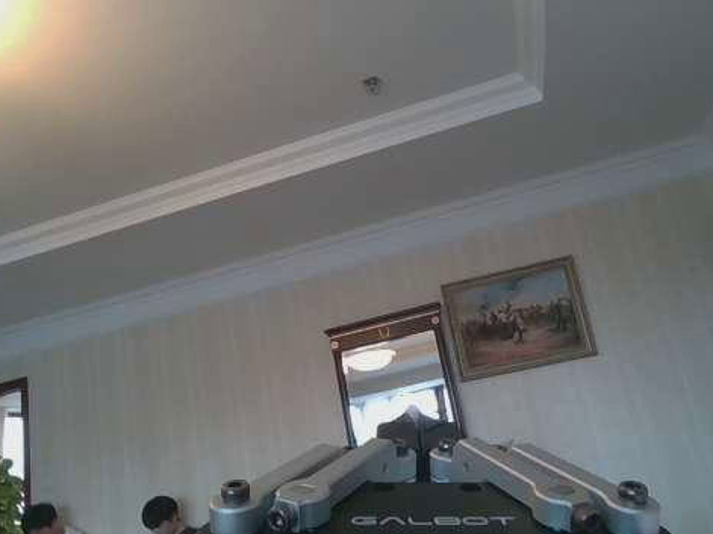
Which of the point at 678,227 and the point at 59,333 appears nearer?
the point at 678,227

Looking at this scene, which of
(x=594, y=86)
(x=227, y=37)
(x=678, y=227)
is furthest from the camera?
(x=678, y=227)

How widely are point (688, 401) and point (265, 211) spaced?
2.581 metres

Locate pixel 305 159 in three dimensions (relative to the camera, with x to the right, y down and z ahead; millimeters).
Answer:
(-258, -543, 3045)

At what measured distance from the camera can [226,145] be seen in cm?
294.7

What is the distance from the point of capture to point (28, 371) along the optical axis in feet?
14.667

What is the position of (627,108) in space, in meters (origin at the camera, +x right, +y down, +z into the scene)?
(1.395, -0.820, 3.012)

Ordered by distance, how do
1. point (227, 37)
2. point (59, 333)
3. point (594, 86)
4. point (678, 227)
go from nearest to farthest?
point (227, 37) < point (594, 86) < point (678, 227) < point (59, 333)

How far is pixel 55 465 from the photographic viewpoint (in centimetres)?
420.6

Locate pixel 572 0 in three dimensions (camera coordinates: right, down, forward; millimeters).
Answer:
(805, -990, 2196)

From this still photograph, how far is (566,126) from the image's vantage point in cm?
307.8

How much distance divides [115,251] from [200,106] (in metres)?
1.342

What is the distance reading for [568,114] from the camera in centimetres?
296.4

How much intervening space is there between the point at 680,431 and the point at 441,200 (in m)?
1.908

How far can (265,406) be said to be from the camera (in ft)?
12.613

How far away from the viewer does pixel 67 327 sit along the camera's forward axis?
4468 mm

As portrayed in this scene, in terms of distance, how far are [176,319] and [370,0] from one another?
9.015ft

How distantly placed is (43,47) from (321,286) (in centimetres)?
218.9

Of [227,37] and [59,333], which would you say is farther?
[59,333]

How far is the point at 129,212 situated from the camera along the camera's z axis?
10.739 ft

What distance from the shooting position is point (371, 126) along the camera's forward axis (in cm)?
295.8

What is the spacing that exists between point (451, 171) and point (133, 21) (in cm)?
182.2

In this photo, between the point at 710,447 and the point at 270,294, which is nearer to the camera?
the point at 710,447
